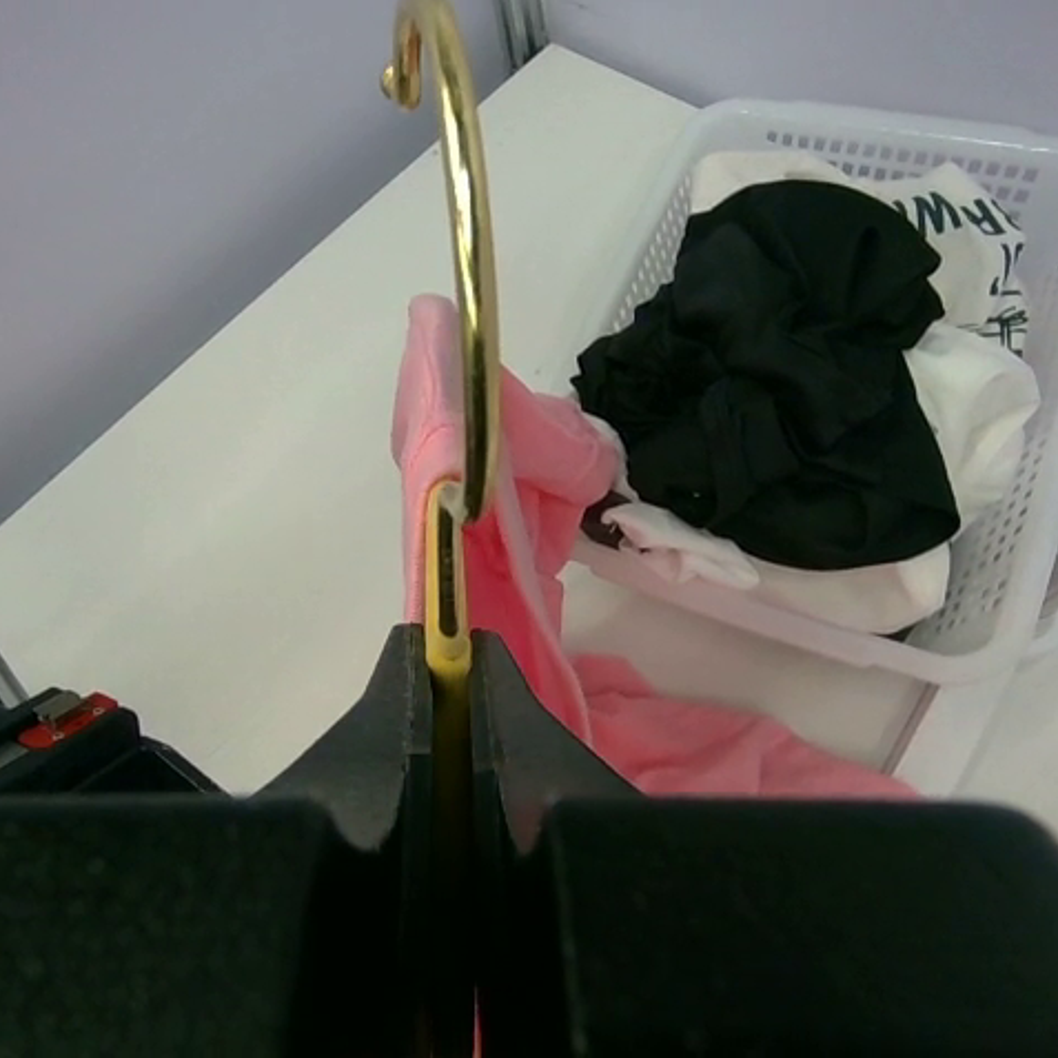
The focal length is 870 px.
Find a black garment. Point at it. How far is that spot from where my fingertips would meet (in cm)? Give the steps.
Where the fingertips would meet: pixel (453, 648), depth ≈ 14.9 cm
Black garment: pixel (757, 398), depth ≈ 40.2 cm
Forward = object depth - fingertip depth = 40.2 - 14.9 = 25.3 cm
Right of the fingertips ≈ 13.8 cm
Down from the fingertips ≈ -8.3 cm
Distance = sqrt(forward^2 + right^2 + down^2) = sqrt(25.3^2 + 13.8^2 + (-8.3)^2) = 30.0 cm
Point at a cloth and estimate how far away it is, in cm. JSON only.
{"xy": [673, 746], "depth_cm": 48.0}
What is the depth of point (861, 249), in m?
0.413
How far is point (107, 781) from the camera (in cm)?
17.4
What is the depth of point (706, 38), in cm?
66.7
